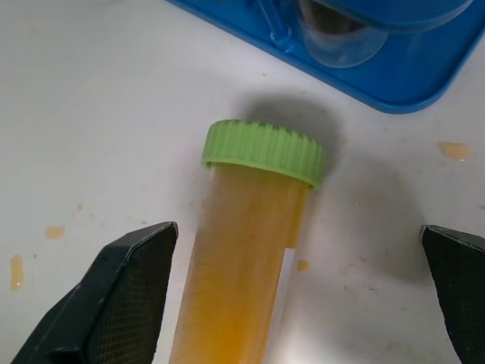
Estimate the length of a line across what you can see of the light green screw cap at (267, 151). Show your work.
True span ≈ 3.4 cm
Opposite edges: (207, 139), (324, 163)
Span in pixels = √((324 − 207)² + (163 − 139)²) = 119 px
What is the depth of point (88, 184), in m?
0.139
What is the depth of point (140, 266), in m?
0.075
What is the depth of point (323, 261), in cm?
11.1
